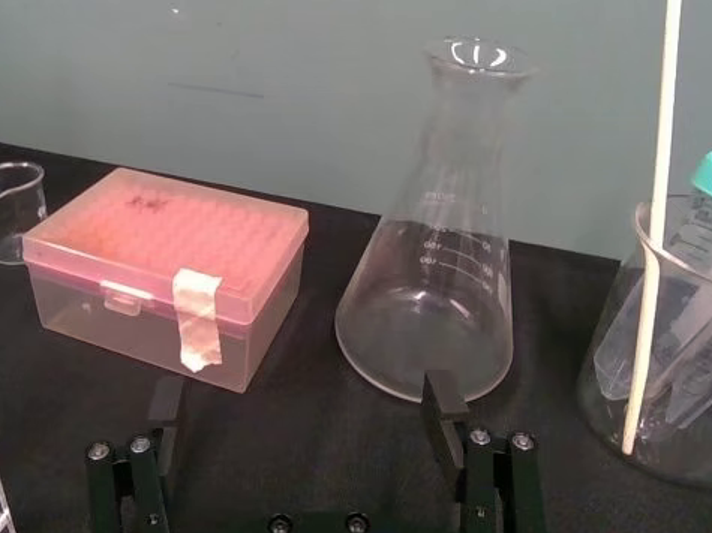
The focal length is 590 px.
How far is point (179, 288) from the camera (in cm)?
24.6
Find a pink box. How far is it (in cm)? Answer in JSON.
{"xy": [165, 271], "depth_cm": 25.9}
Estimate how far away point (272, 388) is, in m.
0.269
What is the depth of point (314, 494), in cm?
22.4
